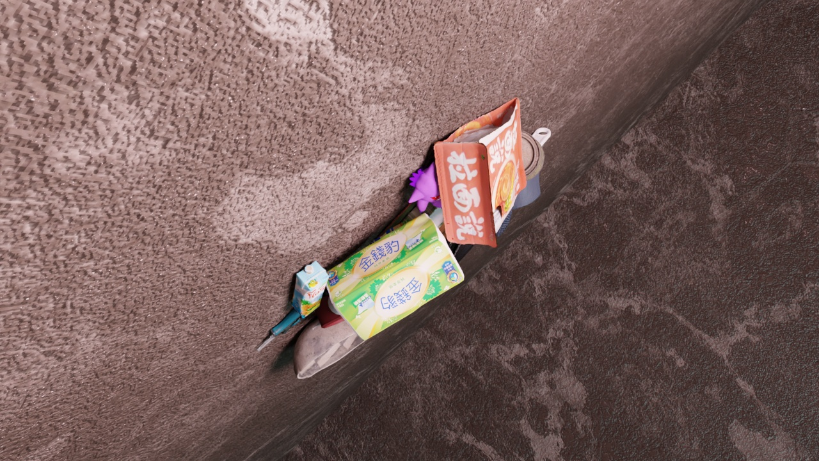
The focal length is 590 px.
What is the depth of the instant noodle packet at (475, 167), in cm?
91.0
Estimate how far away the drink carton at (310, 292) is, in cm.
89.1
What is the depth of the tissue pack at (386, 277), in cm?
93.0
